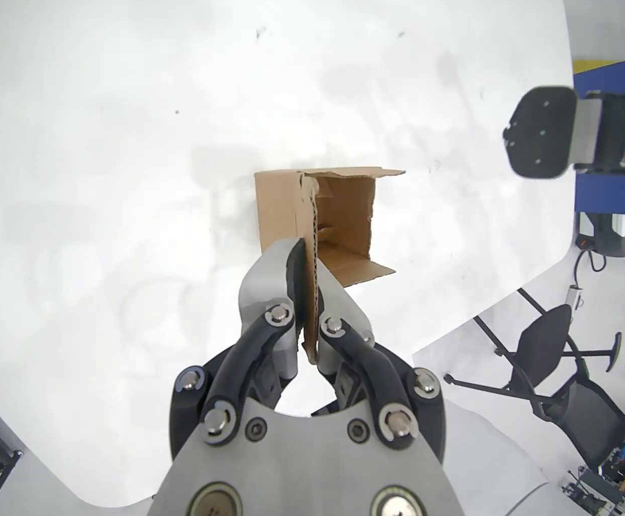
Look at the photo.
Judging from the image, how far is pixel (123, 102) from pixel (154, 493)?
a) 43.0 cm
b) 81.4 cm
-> a) 43.0 cm
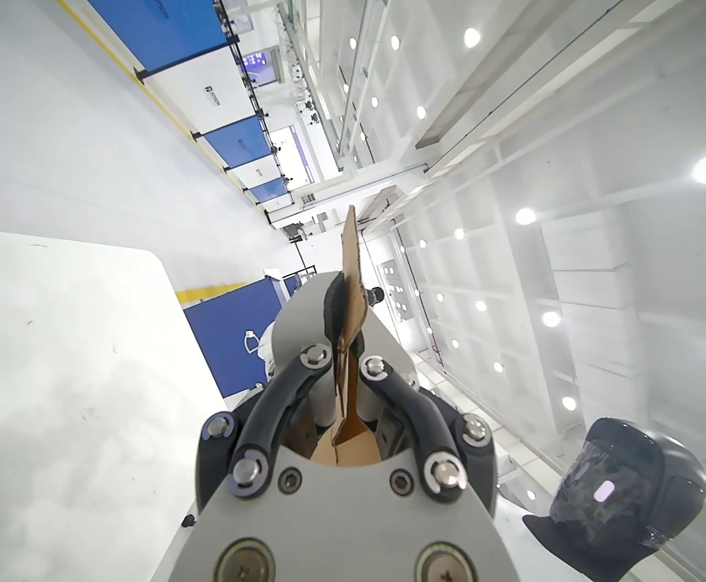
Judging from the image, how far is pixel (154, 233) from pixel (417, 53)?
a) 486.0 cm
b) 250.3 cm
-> a) 486.0 cm
